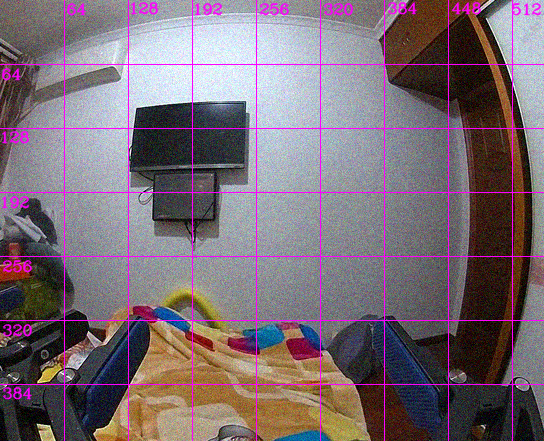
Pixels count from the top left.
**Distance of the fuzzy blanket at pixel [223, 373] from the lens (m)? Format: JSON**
{"value_m": 0.55}

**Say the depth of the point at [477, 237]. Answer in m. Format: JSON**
{"value_m": 1.60}

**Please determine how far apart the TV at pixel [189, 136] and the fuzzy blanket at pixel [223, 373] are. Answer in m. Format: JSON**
{"value_m": 1.37}

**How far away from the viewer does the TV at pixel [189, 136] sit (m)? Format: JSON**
{"value_m": 1.53}

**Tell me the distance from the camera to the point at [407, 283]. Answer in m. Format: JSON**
{"value_m": 1.72}

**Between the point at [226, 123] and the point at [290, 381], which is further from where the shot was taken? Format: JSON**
{"value": "point at [226, 123]"}

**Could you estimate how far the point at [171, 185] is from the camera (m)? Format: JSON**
{"value_m": 1.51}

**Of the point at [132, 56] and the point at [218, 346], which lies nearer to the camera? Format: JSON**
{"value": "point at [218, 346]"}

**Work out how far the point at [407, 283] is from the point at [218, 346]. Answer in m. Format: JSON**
{"value_m": 1.46}

